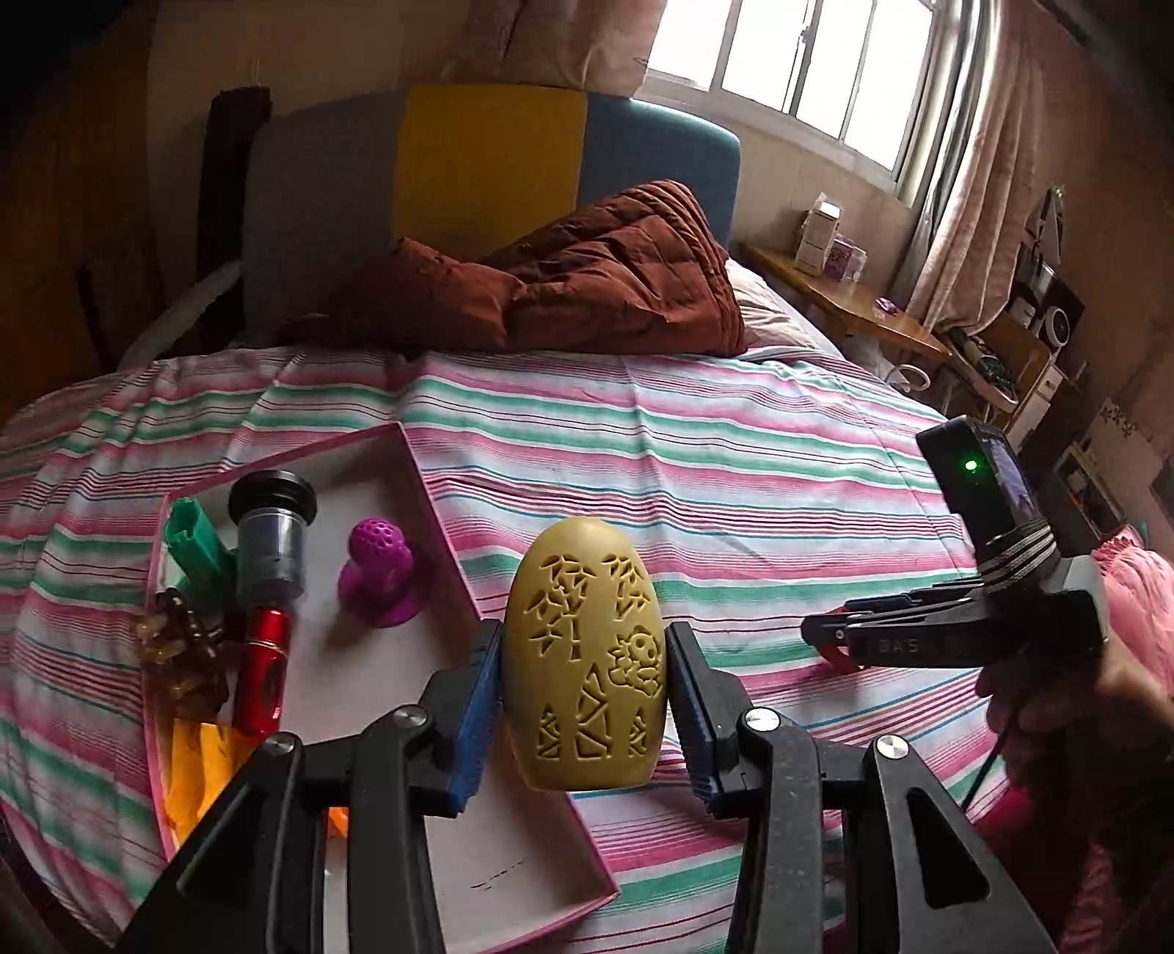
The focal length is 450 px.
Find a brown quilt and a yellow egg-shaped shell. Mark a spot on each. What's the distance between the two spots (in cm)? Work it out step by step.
Brown quilt: pixel (625, 276), depth ≈ 46.1 cm
Yellow egg-shaped shell: pixel (585, 697), depth ≈ 9.5 cm
Gap in the image plane ≈ 31.5 cm
Depth gap = 46.1 - 9.5 = 36.6 cm
Total distance = sqrt(gap in the image plane^2 + depth gap^2) = sqrt(31.5^2 + 36.6^2) = 48.3 cm
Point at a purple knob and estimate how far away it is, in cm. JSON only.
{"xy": [381, 581], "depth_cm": 21.4}
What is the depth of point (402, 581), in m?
0.225
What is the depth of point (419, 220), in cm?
73.6
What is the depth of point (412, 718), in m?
0.073
